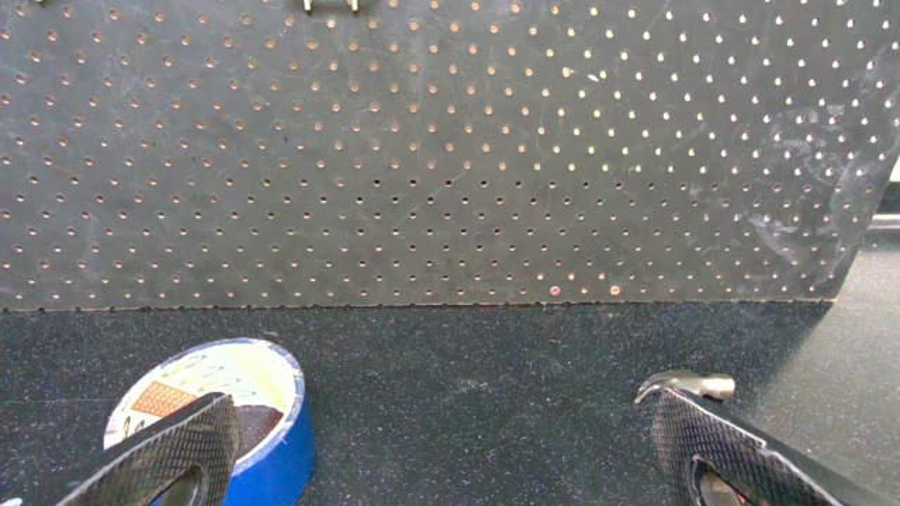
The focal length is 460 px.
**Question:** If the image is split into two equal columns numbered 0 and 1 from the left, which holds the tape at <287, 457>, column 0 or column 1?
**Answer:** Column 0.

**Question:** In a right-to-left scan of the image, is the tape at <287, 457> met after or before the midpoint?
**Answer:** After.

